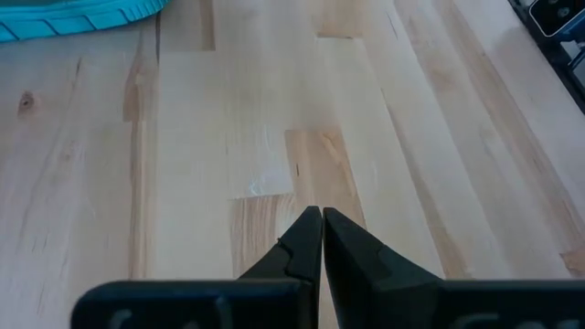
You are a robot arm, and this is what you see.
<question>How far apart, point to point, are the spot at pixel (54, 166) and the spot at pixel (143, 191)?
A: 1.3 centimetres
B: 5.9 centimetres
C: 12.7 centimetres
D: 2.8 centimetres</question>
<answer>B</answer>
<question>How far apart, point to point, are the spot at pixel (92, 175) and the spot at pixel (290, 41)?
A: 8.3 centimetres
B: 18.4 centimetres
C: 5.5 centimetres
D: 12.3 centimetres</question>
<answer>B</answer>
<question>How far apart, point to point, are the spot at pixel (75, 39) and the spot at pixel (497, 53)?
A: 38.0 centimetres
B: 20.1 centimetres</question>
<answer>A</answer>
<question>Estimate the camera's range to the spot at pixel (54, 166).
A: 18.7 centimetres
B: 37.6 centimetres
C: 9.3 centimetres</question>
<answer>A</answer>
